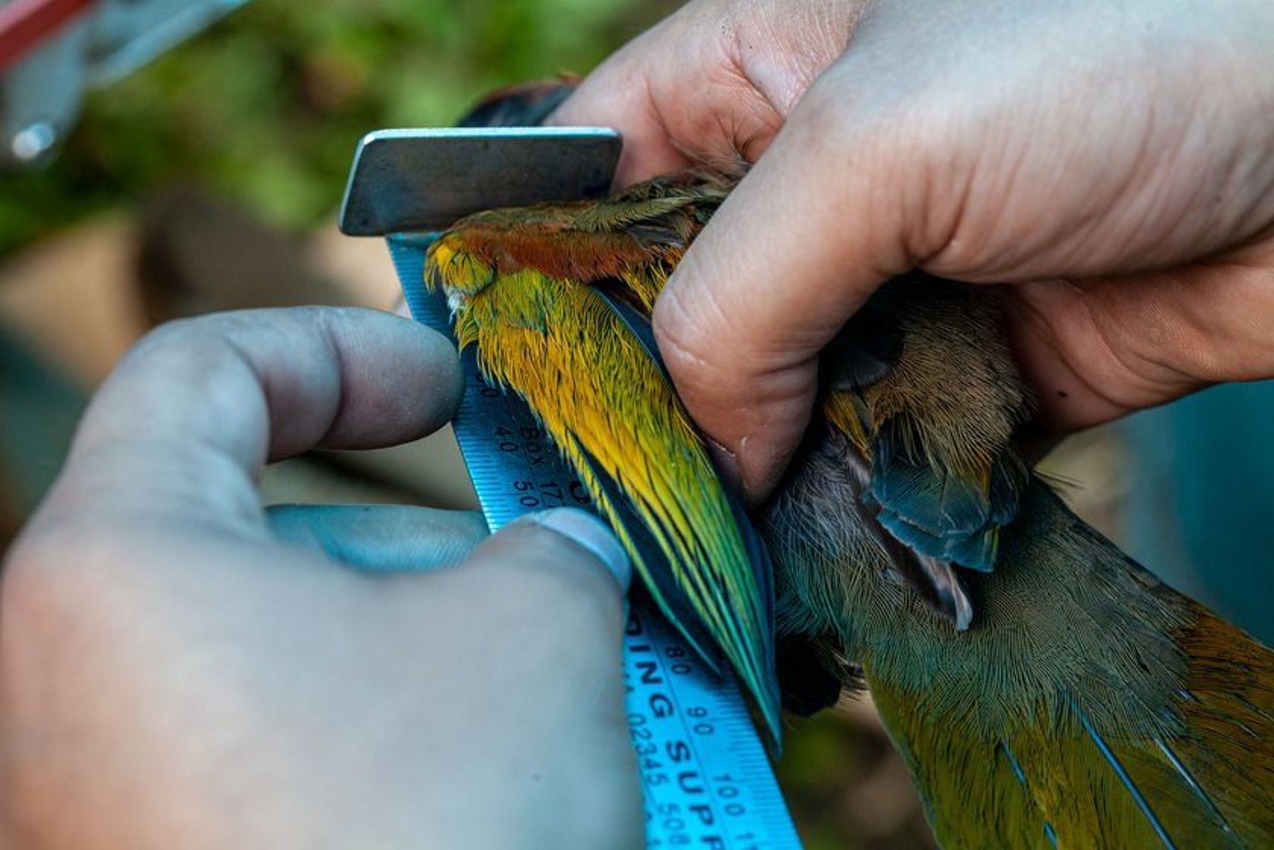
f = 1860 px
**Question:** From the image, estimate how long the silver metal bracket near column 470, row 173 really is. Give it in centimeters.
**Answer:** 4.2 cm

